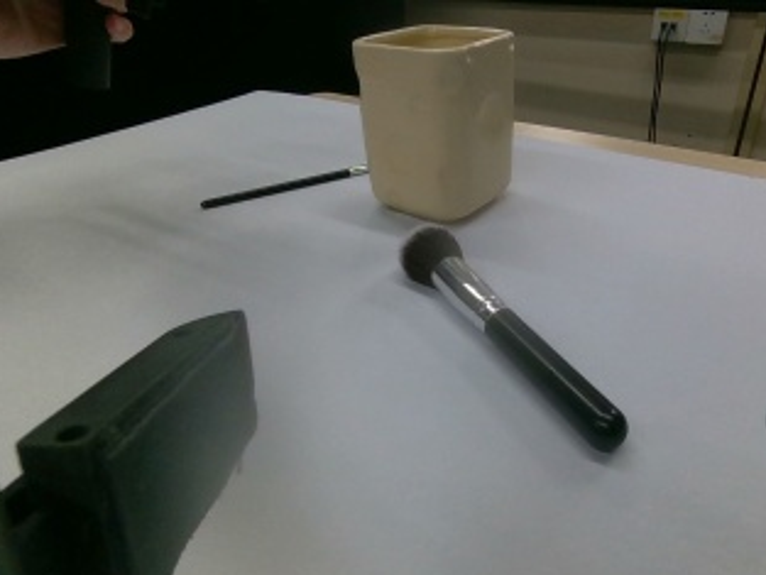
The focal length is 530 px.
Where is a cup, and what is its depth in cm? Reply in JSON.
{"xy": [434, 67], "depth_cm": 29.4}
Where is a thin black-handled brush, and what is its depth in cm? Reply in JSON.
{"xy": [434, 265], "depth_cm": 28.3}
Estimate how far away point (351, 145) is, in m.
0.49
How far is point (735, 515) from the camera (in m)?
0.17
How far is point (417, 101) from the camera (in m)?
0.31
